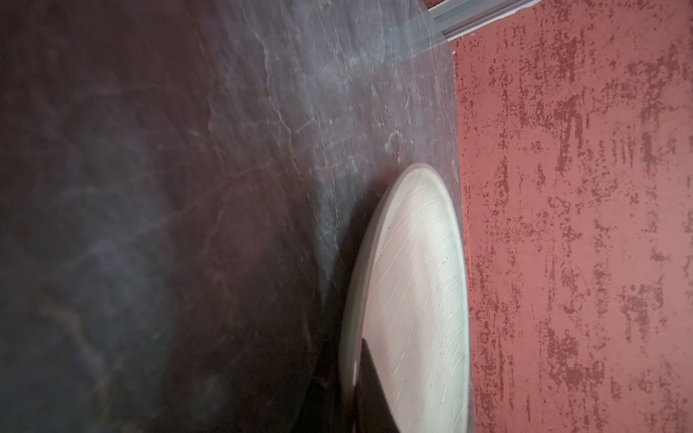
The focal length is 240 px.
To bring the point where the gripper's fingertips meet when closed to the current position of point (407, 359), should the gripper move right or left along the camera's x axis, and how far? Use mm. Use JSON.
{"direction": "right", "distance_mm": 40}

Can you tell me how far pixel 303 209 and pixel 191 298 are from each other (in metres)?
0.048

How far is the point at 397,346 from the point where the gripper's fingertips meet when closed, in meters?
0.063

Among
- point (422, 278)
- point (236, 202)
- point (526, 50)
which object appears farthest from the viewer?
point (526, 50)

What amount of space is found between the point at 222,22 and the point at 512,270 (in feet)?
1.302

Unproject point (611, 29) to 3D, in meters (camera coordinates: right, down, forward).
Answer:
(0.286, -0.185, 0.259)

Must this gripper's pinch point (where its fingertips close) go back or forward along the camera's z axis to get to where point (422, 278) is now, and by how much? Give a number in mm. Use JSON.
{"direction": "forward", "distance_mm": 84}

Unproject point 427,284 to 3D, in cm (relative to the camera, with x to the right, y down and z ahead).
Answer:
(6.4, 5.0, 18.7)

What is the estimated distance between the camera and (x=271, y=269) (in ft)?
0.284

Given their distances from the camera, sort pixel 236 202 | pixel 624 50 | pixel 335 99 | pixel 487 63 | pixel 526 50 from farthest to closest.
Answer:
pixel 487 63, pixel 526 50, pixel 624 50, pixel 335 99, pixel 236 202

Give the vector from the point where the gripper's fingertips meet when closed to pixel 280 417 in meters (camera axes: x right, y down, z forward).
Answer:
(-0.023, 0.017, -0.008)

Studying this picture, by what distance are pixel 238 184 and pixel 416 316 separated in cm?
14.3

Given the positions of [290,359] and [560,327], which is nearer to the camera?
[290,359]

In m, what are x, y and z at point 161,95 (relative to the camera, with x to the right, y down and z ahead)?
(-0.047, -0.029, 0.062)

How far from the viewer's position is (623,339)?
10.88 inches

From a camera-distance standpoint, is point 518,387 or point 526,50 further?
point 518,387

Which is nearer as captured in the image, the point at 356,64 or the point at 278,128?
the point at 278,128

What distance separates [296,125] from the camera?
99 mm

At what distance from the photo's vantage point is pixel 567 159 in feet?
0.952

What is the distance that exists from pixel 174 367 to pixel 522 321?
411 millimetres

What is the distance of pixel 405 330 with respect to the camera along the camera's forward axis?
15.3 cm

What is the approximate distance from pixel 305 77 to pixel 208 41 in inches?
1.61

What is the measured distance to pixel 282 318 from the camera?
0.293 feet

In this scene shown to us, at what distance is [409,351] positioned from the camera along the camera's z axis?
15.6 centimetres

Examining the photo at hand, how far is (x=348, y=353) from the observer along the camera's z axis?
0.078 m

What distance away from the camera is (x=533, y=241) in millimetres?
318

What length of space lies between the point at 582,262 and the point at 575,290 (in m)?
0.034
